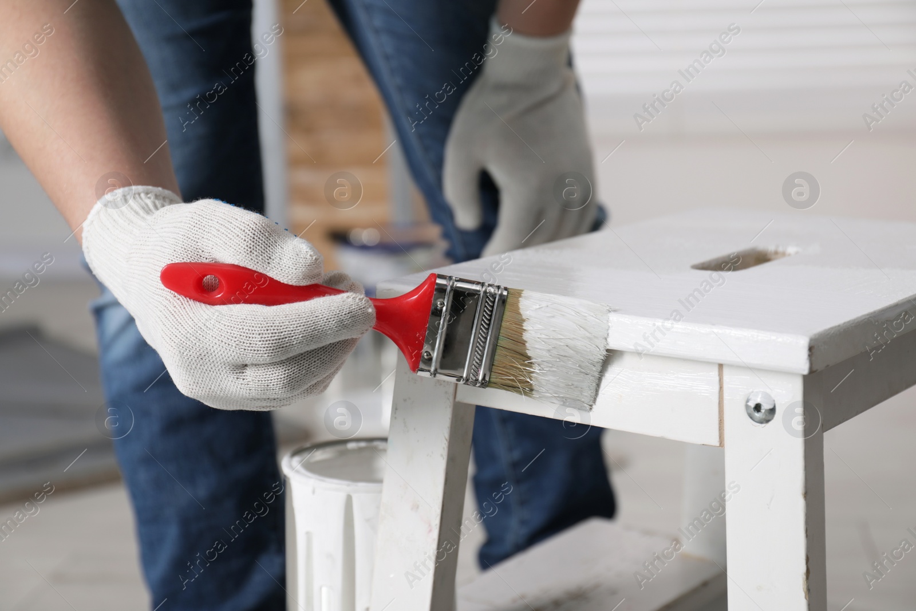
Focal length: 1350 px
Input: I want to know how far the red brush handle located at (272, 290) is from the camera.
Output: About 64 cm
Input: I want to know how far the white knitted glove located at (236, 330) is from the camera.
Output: About 62 cm
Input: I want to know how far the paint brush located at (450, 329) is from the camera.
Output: About 65 cm
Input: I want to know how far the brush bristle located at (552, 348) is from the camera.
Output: About 64 cm
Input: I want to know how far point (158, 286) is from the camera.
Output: About 65 cm
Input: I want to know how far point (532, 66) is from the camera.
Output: About 95 cm
